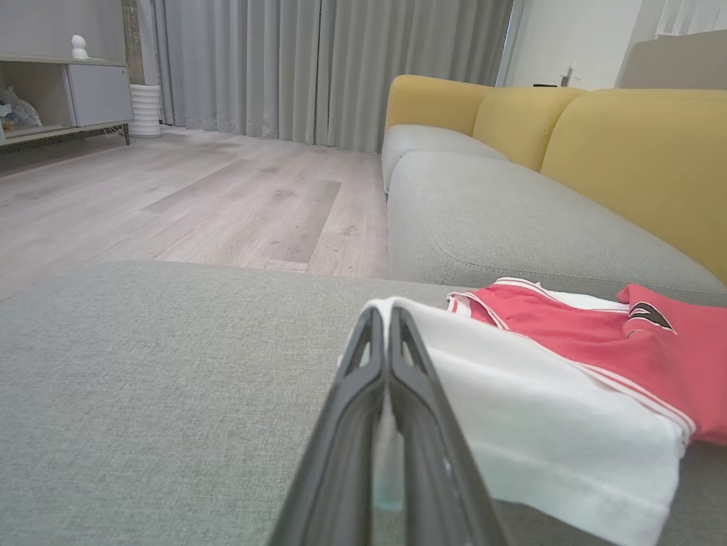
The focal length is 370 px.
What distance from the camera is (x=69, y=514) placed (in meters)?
0.154

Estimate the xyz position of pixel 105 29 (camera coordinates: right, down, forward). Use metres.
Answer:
(-1.754, -1.660, 2.589)

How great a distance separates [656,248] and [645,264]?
113 mm

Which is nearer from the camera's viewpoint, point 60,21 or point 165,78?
point 60,21

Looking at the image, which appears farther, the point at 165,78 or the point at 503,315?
the point at 165,78

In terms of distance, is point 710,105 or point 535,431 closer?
point 535,431

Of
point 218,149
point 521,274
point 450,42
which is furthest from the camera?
point 450,42

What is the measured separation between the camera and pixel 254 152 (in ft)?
9.071

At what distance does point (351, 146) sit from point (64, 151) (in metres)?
2.098

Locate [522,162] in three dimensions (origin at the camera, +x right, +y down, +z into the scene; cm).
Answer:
(71.3, -49.2, 163.1)

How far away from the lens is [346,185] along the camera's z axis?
2.233 m

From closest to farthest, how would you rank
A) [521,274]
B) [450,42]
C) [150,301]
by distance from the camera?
[150,301] < [521,274] < [450,42]

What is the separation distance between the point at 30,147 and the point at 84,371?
107.51 inches

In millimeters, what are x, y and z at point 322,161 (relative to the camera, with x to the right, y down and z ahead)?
(-292, -812, 2773)

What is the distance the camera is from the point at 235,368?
0.800 feet

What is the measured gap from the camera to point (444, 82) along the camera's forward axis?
2525mm

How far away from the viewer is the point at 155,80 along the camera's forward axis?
3.233m

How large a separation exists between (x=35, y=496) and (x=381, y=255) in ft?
4.040

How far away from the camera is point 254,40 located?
3132 mm

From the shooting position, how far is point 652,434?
12.0 centimetres

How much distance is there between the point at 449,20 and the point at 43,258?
323.2 centimetres

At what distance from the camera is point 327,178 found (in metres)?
2.319

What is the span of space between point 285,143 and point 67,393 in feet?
10.962
